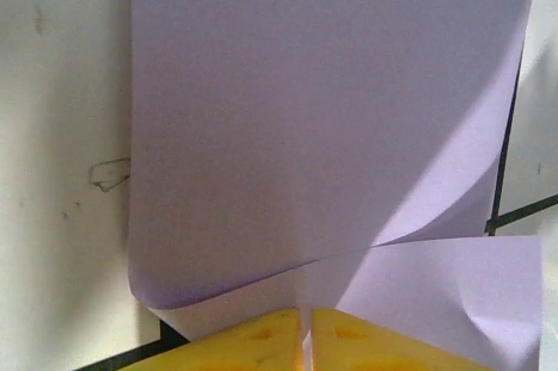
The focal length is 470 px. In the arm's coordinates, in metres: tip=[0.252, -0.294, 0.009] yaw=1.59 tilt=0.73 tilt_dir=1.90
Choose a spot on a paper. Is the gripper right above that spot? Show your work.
Paper: pixel (461, 295)
Spot straight below the gripper: (298, 327)
Error right in the image ≈ 0.049 m
Error up in the image ≈ -0.008 m (measured in the arm's xy plane; from this camera angle, the point appears above the landing spot)
Image right, in the arm's axes = (cos(yaw), sin(yaw)) = (cos(1.59), sin(1.59)) = (-0.019, 1.000)
Image up, in the arm's axes = (-sin(yaw), cos(yaw)) = (-1.000, -0.019)
Move = error right × image right + error up × image up = 0.049 × (-0.019, 1.000) + (-0.008) × (-1.000, -0.019) = (0.007, 0.049) m
Target = tip + move = (0.252, -0.294) + (0.007, 0.049) = (0.259, -0.245) m
Length of the move = √(0.007² + 0.049²) = 0.049 m
Lined up (within 0.02 m)? 0.049 ≥ 0.02, so no
